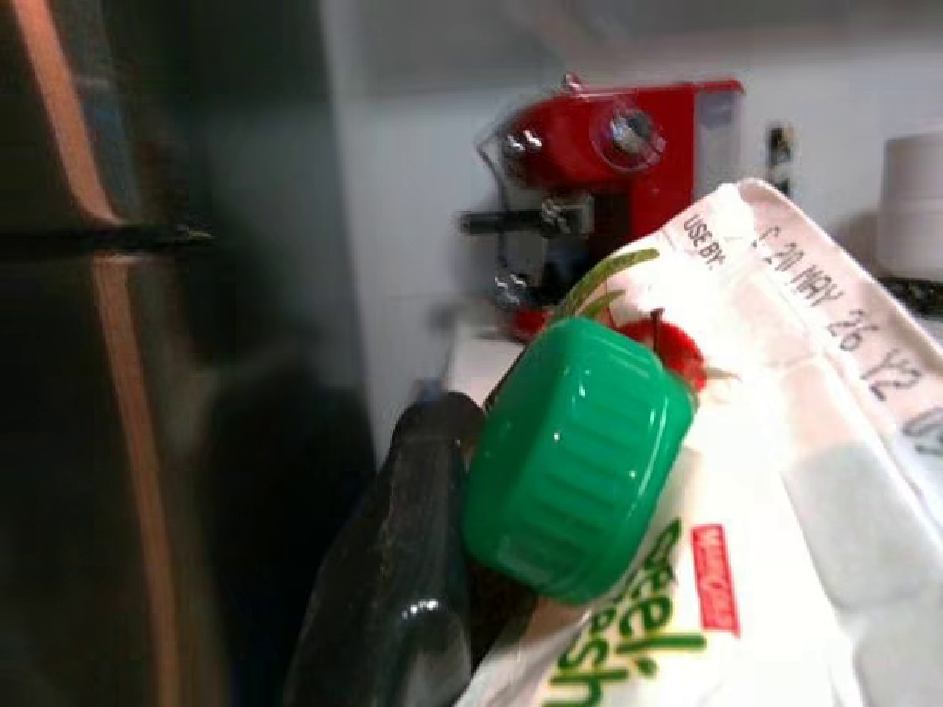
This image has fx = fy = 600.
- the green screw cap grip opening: 2.1cm
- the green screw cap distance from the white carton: 2.2cm
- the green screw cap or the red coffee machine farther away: the red coffee machine
